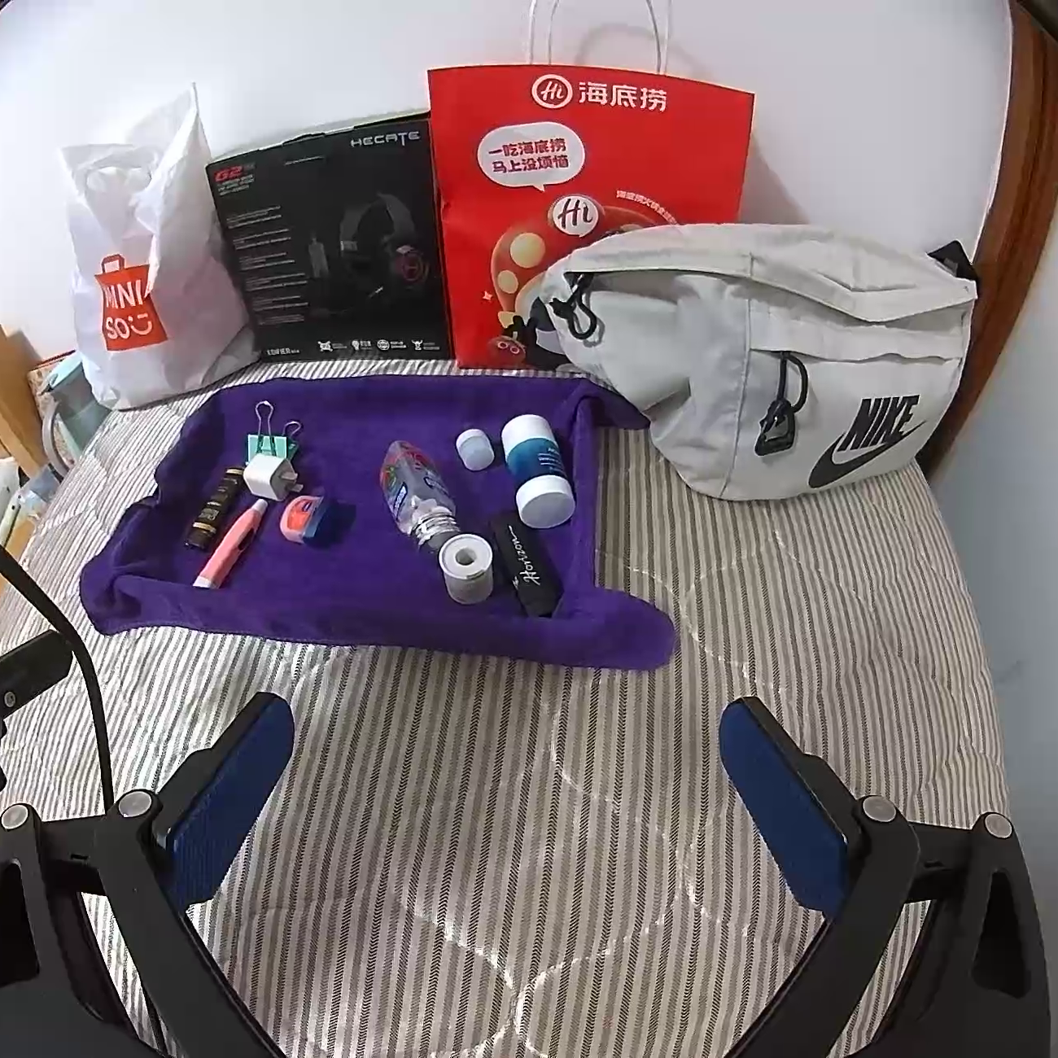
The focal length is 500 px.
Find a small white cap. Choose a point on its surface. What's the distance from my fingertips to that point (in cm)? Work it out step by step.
Where the fingertips would meet: pixel (511, 690), depth ≈ 12.9 cm
Small white cap: pixel (544, 501), depth ≈ 30.3 cm
Forward = object depth - fingertip depth = 30.3 - 12.9 = 17.4 cm
Right of the fingertips ≈ 2.2 cm
Down from the fingertips ≈ -6.7 cm
Total distance = √(forward² + right² + down²) = √(17.4² + 2.2² + (-6.7)²) = 18.8 cm
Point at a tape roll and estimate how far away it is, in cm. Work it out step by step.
Position in the image: (467, 556)
Opposite edges: (441, 569), (491, 569)
Size in the image = 491 - 441 = 50 px
Physical size ≈ 2.8 cm
Depth = focal length · physical size / size in the image = 500 · 2.8 / 50 = 28.0 cm
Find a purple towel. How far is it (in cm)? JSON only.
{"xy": [359, 589], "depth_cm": 30.5}
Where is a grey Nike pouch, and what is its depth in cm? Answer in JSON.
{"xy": [784, 358], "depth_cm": 24.7}
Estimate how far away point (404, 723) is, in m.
0.260
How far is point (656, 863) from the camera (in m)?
0.210
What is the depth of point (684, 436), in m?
0.316
